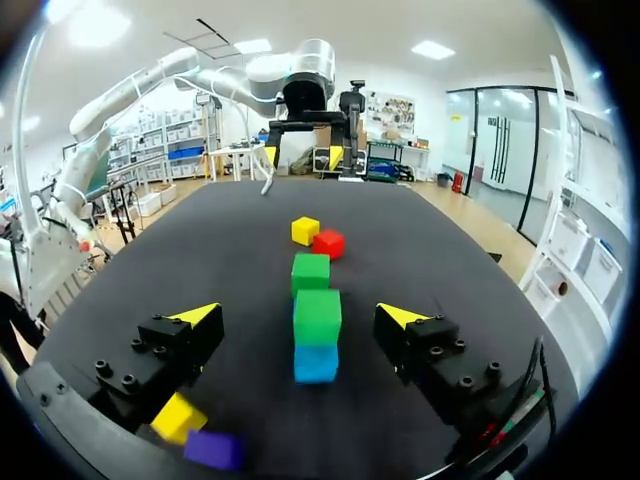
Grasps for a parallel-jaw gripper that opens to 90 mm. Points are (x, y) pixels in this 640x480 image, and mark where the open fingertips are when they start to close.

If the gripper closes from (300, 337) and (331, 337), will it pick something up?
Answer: No

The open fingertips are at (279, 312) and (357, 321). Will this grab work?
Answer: Yes

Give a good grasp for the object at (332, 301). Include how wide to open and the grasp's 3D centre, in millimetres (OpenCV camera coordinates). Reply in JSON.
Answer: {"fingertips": [[279, 337], [351, 338]], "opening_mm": 52, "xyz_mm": [6, 76, 138]}

